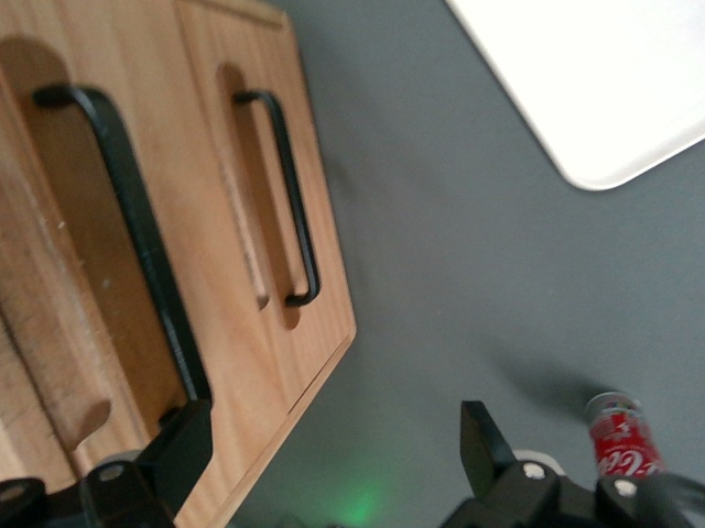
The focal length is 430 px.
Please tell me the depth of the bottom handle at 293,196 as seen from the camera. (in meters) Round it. 0.33 meters
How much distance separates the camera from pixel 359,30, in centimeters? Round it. 39 centimeters
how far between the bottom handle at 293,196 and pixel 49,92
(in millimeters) 171 millimeters
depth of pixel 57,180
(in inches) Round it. 7 inches
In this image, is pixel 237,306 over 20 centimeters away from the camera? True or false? true
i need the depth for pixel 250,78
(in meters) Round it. 0.33 meters
